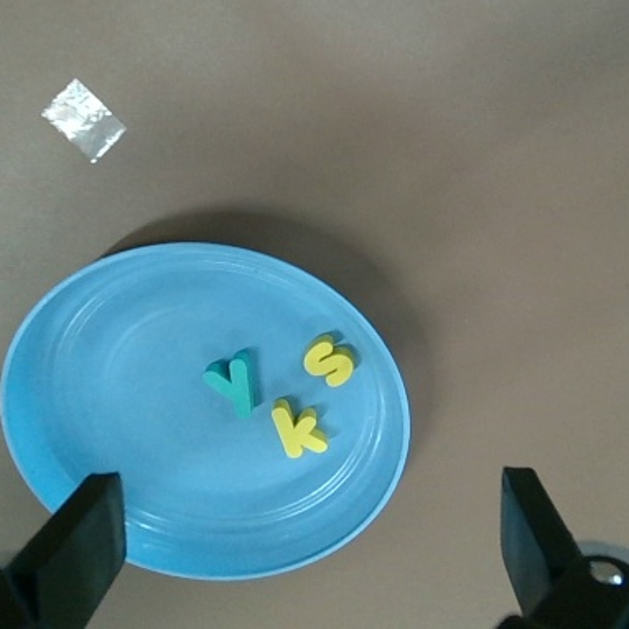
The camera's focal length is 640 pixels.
Q1. Does the TCP fall short of the blue plate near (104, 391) after 8.5 centimetres along its heading?
1: No
2: Yes
A1. 2

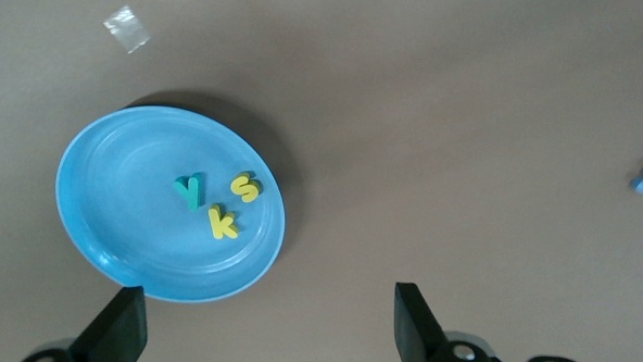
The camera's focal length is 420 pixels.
Q2. Does the TCP fall short of the blue plate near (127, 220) after 50 centimetres along its heading?
1: Yes
2: No
A2. 2

